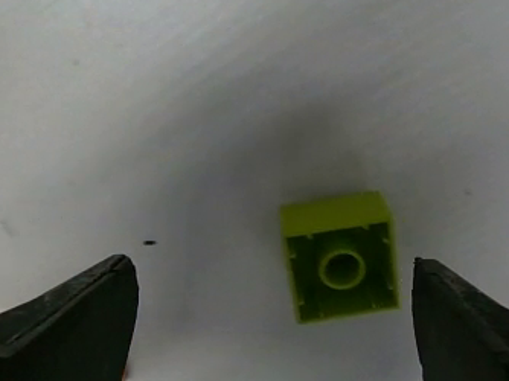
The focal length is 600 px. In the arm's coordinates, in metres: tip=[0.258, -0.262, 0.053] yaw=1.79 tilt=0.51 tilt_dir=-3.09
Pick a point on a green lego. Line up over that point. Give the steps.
Green lego: pixel (340, 250)
Spot straight below the gripper: (265, 205)
Error right in the picture ≈ 0.021 m
Error up in the picture ≈ -0.006 m
Picture right, in the arm's axes = (cos(yaw), sin(yaw)) = (cos(1.79), sin(1.79)) = (-0.217, 0.976)
Picture up, in the arm's axes = (-sin(yaw), cos(yaw)) = (-0.976, -0.217)
Move = error right * picture right + error up * picture up = 0.021 * (-0.217, 0.976) + (-0.006) * (-0.976, -0.217) = (0.001, 0.022) m
Target = tip + move = (0.258, -0.262) + (0.001, 0.022) = (0.259, -0.240) m
Distance to move = sqrt(0.001^2 + 0.022^2) = 0.022 m
Lined up before moving (within 0.02 m)? 0.022 >= 0.02, so no
